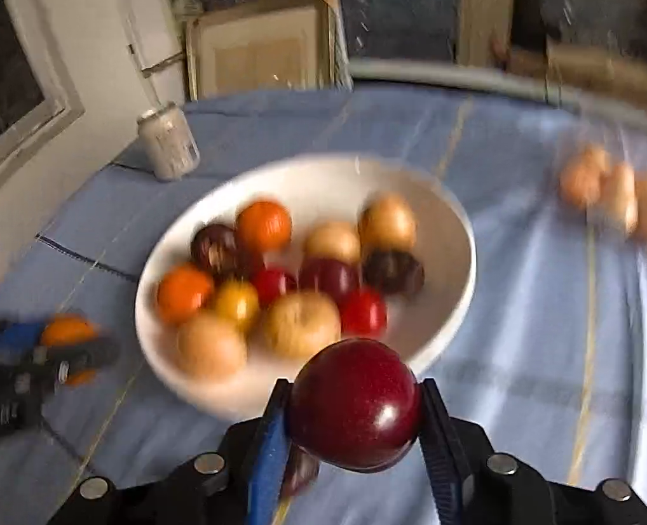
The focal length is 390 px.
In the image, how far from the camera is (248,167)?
45.4 centimetres

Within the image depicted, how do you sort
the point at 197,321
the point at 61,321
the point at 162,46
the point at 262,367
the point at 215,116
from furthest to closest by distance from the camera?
1. the point at 162,46
2. the point at 215,116
3. the point at 262,367
4. the point at 197,321
5. the point at 61,321

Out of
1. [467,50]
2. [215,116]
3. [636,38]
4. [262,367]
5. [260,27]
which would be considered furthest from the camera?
[260,27]

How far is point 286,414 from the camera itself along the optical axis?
0.339 feet

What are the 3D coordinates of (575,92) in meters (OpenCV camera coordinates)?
(0.744, -0.538, 0.921)

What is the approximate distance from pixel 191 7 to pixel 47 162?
2.853 feet

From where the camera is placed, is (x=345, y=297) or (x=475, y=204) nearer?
(x=345, y=297)

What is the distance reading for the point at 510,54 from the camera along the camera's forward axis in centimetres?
99.3

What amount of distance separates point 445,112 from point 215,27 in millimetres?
1225

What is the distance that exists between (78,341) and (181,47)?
1.639 m

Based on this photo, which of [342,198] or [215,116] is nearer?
[342,198]

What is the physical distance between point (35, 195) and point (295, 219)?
3.977 ft

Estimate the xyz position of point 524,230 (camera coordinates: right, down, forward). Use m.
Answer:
(0.171, -0.030, 0.303)

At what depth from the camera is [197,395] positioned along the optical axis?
21.1 centimetres

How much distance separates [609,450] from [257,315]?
0.803ft

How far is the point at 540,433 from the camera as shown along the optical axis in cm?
18.9

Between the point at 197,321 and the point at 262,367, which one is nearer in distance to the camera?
the point at 197,321

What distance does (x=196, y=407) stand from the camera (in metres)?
0.246

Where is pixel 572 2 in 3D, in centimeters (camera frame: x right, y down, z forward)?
(67.9, -76.8, 75.7)

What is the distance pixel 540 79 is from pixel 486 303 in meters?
1.070

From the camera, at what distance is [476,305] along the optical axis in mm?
261

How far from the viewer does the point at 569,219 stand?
0.998 feet

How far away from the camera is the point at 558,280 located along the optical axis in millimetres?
261
